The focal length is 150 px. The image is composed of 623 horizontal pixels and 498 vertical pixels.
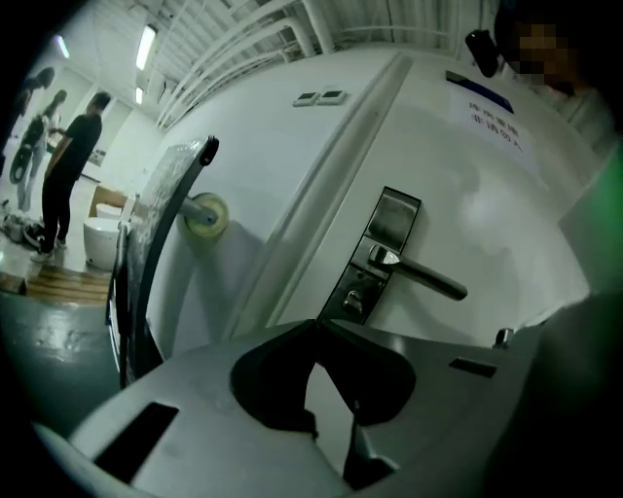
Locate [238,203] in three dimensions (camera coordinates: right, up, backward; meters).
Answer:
(-0.220, 0.128, -0.395)

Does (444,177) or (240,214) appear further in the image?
(240,214)

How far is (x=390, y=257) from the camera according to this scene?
6.19 inches

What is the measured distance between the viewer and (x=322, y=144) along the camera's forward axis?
1.080 ft

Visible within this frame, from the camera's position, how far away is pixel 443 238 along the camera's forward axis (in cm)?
19.6

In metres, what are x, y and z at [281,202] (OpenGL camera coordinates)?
(-0.076, 0.105, -0.335)

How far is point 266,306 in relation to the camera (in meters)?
0.278

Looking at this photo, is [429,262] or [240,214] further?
[240,214]

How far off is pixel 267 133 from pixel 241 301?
1.779ft

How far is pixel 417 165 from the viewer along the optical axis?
227 mm

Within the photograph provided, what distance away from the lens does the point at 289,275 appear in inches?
10.85

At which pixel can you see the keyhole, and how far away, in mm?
(353, 302), 211 mm

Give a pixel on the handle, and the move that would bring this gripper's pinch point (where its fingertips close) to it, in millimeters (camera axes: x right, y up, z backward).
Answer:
[421, 277], offset (113, 19, -34)

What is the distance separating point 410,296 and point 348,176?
0.242m

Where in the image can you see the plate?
(382, 242)

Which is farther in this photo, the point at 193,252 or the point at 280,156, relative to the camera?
the point at 193,252

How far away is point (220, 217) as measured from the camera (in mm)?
360

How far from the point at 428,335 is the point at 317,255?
0.228 meters

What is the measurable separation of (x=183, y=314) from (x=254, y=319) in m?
0.372

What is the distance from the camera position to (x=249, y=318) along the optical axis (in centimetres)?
28.6
